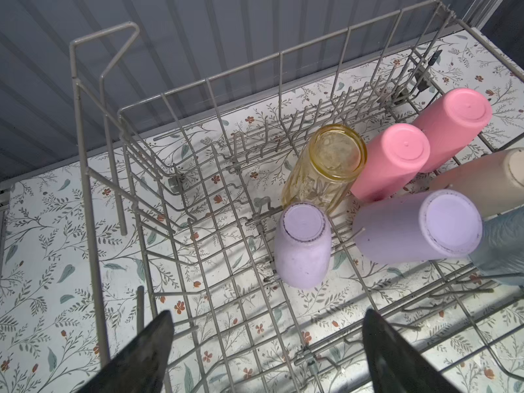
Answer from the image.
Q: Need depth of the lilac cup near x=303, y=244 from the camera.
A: Close to 22.4 cm.
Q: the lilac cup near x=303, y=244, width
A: It's about 6.2 cm across.
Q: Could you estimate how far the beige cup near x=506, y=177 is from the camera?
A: Somewhere near 24.5 cm.
